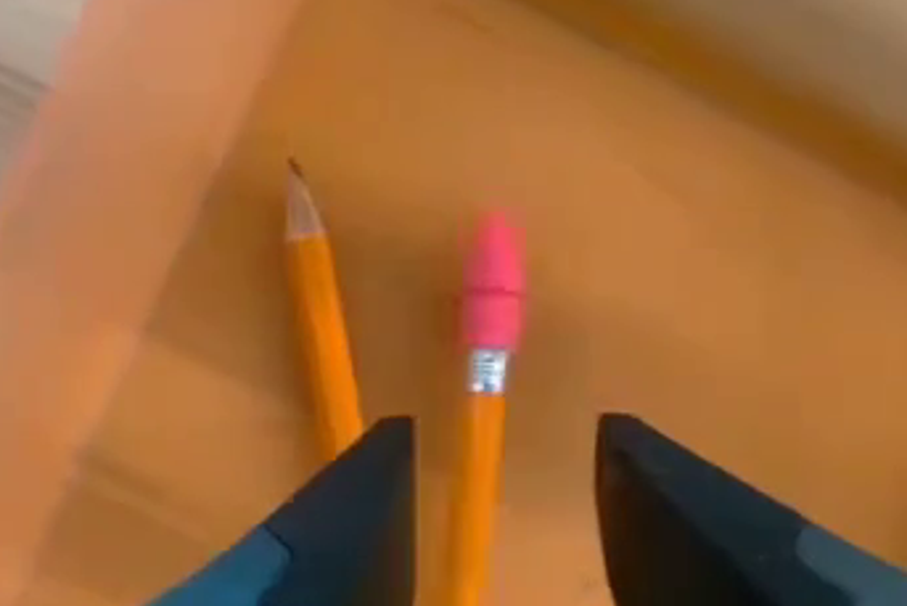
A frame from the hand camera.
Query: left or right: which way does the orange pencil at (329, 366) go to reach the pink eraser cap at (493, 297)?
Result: right
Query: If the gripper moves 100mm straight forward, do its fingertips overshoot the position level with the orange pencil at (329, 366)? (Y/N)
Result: Y
